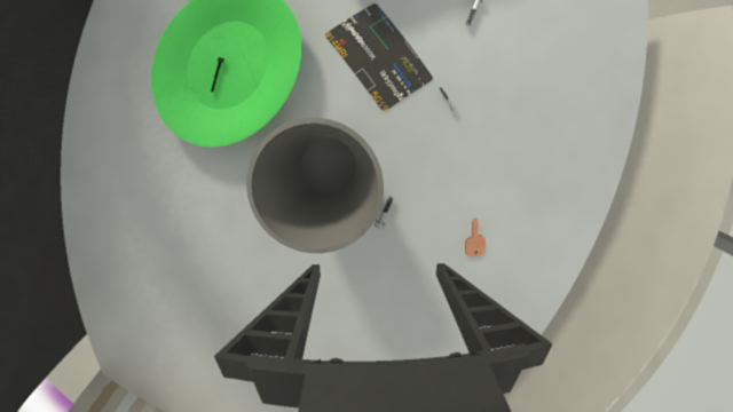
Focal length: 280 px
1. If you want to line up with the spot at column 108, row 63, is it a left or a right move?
left
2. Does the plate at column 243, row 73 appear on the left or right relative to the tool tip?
left
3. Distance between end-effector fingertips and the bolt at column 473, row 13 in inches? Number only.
9.0
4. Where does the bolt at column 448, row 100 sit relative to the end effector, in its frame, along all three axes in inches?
right: 2.6, up: 3.9 and forward: 4.0
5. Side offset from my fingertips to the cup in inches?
left: 1.9
